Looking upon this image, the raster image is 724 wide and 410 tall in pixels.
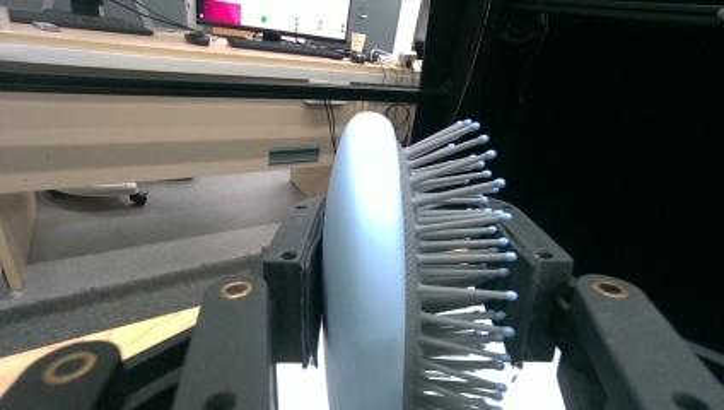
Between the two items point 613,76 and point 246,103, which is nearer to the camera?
point 613,76

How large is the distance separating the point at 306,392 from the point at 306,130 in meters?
1.211

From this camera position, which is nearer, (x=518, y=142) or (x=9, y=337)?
(x=9, y=337)

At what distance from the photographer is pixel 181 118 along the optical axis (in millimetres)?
1166

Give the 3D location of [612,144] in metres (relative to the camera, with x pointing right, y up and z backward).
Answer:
(0.720, 0.175, -1.061)

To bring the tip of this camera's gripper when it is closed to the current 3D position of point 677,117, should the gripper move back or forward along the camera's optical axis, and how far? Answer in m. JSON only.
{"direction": "forward", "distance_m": 0.803}

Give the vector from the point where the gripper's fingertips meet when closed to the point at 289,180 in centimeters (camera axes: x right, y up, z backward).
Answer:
(-43.0, 14.9, -201.0)

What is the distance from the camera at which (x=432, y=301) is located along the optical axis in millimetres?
86

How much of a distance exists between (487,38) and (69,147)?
4.325 ft

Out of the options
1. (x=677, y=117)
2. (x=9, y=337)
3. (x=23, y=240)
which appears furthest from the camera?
(x=23, y=240)

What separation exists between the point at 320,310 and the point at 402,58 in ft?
5.317

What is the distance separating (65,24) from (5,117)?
33.5 centimetres

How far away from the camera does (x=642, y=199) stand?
1012mm

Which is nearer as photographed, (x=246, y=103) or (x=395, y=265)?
(x=395, y=265)

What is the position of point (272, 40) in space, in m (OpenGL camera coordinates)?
(-0.377, 0.687, -1.539)

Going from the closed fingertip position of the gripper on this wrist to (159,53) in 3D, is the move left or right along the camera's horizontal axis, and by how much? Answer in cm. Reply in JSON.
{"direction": "left", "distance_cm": 58.3}

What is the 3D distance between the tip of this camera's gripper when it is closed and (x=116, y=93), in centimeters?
88.1

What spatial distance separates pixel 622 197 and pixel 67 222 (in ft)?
6.473

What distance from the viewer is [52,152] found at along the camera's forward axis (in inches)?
40.82

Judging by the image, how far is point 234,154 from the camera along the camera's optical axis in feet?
4.347

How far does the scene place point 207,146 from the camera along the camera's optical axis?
1257mm

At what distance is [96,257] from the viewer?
1.316 meters

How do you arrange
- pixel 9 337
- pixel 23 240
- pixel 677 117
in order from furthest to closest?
pixel 23 240 → pixel 9 337 → pixel 677 117

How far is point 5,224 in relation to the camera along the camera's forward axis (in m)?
1.086

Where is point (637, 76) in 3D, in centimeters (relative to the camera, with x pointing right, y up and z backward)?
(73.1, 34.3, -97.7)

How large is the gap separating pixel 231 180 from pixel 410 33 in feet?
13.396

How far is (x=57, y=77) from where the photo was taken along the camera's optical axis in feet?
2.353
